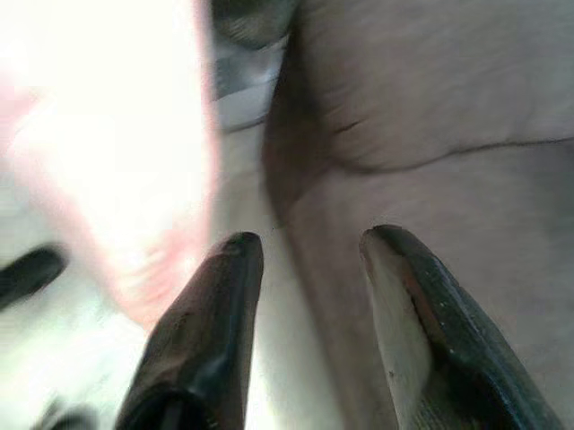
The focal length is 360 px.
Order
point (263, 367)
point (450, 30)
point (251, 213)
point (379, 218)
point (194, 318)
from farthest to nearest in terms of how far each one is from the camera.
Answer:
point (251, 213)
point (263, 367)
point (379, 218)
point (450, 30)
point (194, 318)

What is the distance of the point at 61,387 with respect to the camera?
0.60 m

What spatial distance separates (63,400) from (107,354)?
0.301 feet

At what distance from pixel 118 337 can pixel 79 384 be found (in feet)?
0.30

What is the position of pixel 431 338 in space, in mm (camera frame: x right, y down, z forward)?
(24, 22, 61)

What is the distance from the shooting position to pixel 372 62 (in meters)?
0.33

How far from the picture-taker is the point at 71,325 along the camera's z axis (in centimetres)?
63.3

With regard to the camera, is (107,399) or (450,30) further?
(107,399)

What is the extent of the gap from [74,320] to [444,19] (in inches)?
27.85

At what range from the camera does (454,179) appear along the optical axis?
42.4 cm

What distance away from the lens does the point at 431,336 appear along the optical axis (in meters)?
0.06

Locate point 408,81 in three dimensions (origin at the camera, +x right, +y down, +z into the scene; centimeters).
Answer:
(11.2, -11.7, 33.6)

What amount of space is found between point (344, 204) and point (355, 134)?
9.8cm

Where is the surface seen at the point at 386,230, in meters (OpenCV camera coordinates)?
(0.025, 0.006, 0.093)

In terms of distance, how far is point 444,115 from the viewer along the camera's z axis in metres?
0.37

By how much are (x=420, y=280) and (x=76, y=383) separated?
72.0 centimetres

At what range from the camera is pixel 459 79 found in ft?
1.17

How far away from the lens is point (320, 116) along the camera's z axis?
1.249 ft

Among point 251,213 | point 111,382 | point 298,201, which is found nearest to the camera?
point 298,201

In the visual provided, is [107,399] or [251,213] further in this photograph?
[251,213]

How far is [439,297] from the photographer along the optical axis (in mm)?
65

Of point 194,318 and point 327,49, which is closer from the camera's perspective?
point 194,318
